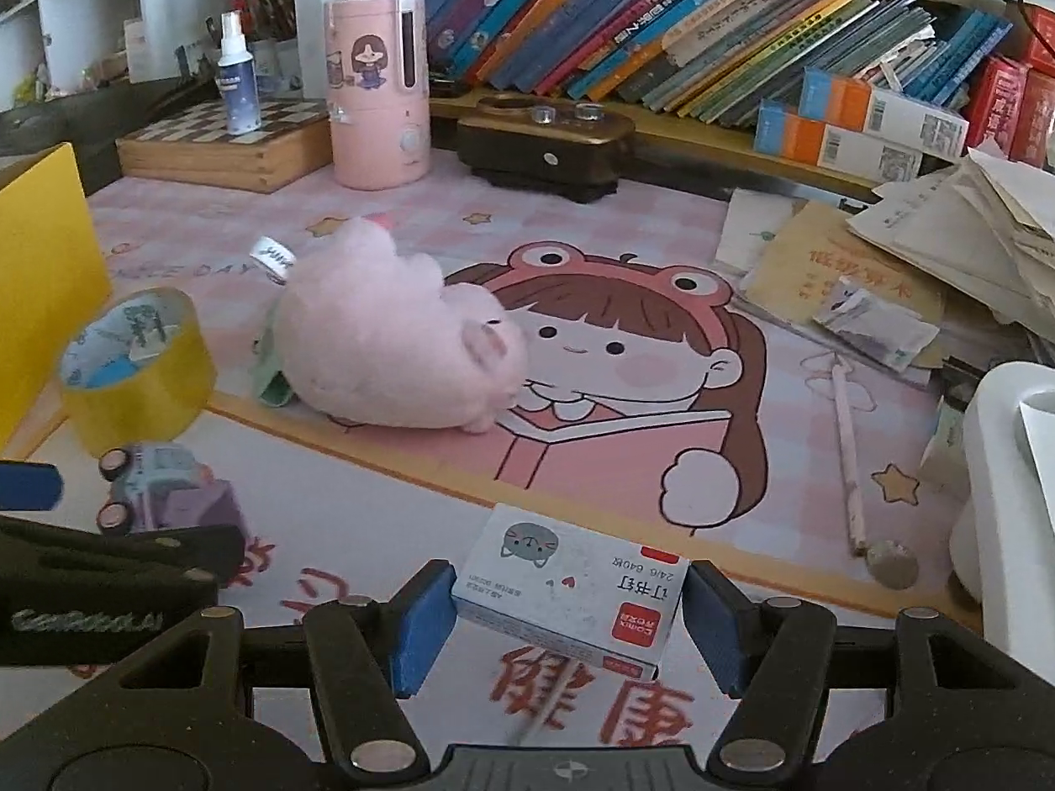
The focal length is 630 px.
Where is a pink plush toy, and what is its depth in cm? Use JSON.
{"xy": [371, 334], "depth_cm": 23.0}
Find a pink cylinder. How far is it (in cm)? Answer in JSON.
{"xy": [377, 38], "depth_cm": 39.1}
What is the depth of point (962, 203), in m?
0.367
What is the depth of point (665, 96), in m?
0.536
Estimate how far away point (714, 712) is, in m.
0.184
